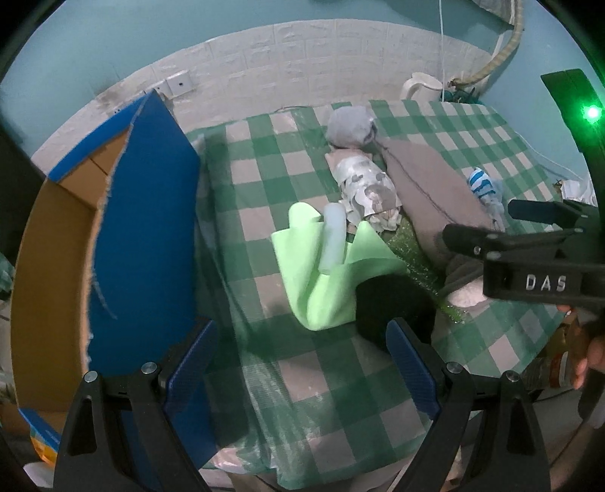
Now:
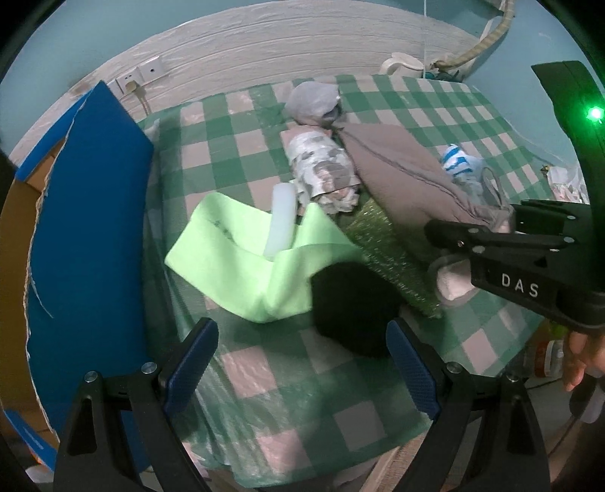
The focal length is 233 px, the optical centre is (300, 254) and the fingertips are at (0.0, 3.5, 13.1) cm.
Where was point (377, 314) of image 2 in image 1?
[414, 320]
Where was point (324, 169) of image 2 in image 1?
[374, 192]
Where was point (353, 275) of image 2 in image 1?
[393, 286]
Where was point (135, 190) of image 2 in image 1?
[185, 201]
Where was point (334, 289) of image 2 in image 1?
[376, 298]
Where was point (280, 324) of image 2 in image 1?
[333, 331]
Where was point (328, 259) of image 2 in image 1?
[376, 272]
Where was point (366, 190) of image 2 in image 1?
[404, 210]
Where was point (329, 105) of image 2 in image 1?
[366, 129]
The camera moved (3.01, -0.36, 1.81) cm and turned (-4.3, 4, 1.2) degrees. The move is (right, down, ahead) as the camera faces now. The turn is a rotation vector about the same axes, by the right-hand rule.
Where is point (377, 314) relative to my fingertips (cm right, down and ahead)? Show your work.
In image 1: (414, 320)
Lens distortion: too large to triangulate
Estimated depth: about 13.8 cm
Right of the camera: about 4.8 cm
Down from the camera: about 3.8 cm
From the fingertips = (right, down, depth) - fingertips = (4.8, 3.8, 13.8) - (0.0, 3.5, 13.1) = (4.8, 0.3, 0.7) cm
Is that point where the fingertips would close? maybe
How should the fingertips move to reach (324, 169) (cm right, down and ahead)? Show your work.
In image 1: (374, 192)
Lens distortion: too large to triangulate
Estimated depth: about 16.6 cm
Right of the camera: about 1.8 cm
Down from the camera: about -6.4 cm
From the fingertips = (right, down, depth) - fingertips = (1.8, -6.4, 16.6) - (0.0, 3.5, 13.1) = (1.8, -9.9, 3.5) cm
Is that point where the fingertips would close? no
